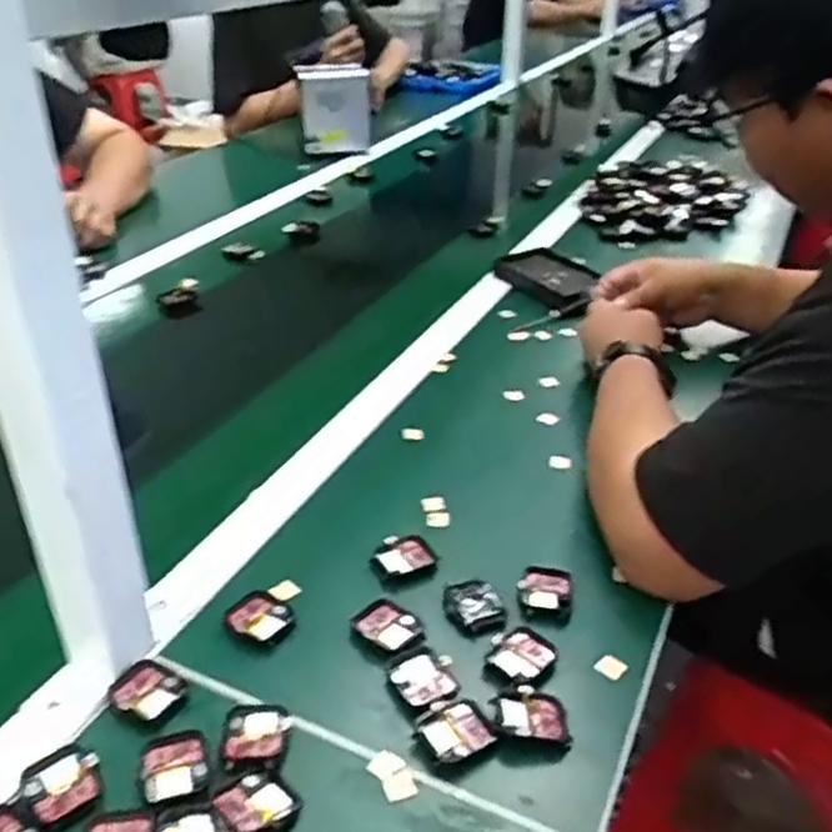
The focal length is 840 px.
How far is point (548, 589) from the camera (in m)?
0.607
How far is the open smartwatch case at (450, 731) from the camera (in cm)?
50.6
